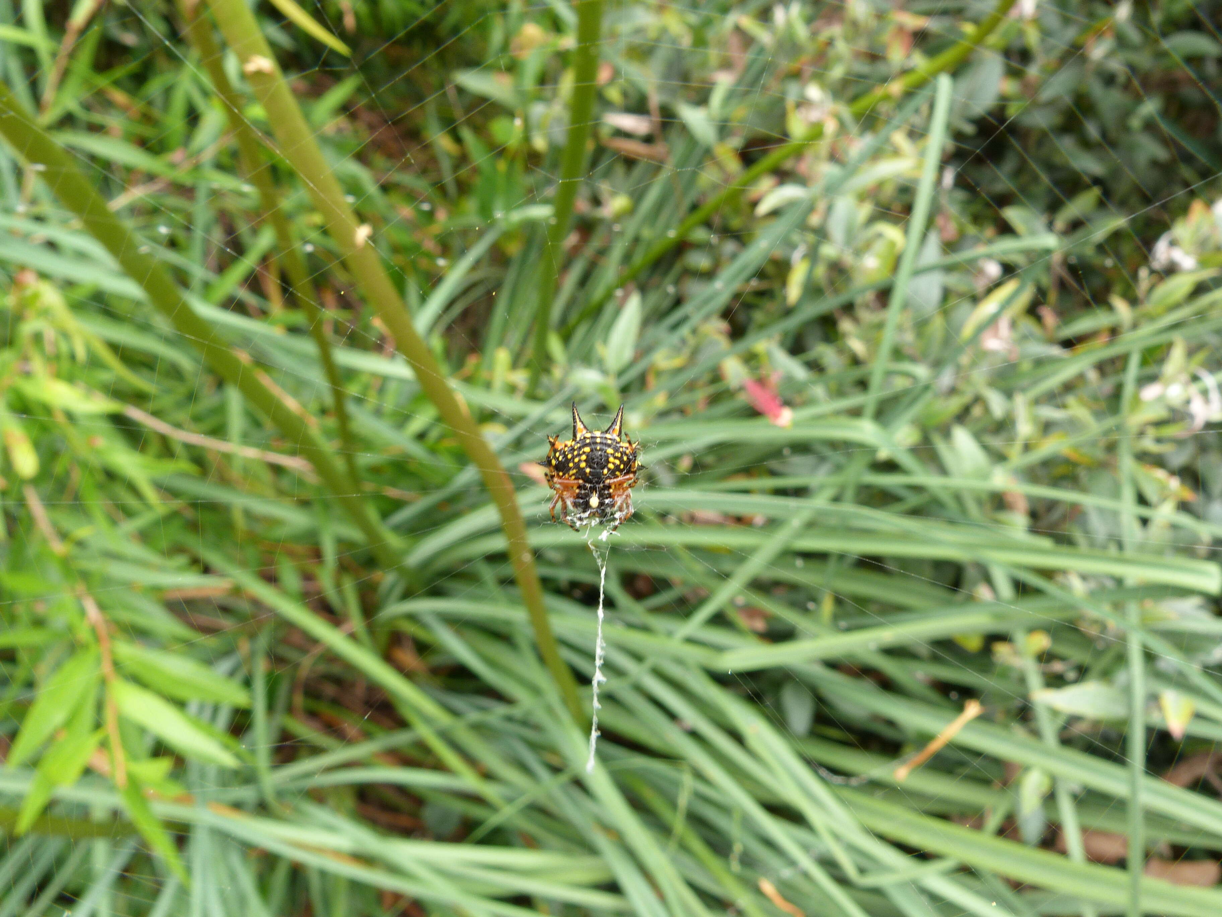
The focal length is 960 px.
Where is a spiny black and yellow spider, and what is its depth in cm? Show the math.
Pixel: (592, 473)
Endpoints: (586, 524), (620, 405)
Apparent size = sqrt((620 - 586)**2 + (524 - 405)**2) = 124 px
Actual size ~ 1.1 cm
Distance = focal length * actual size / apparent size = 960 * 1.1 / 124 = 8.5 cm
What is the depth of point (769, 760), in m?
0.082
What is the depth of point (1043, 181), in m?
0.107
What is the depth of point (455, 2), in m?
0.113
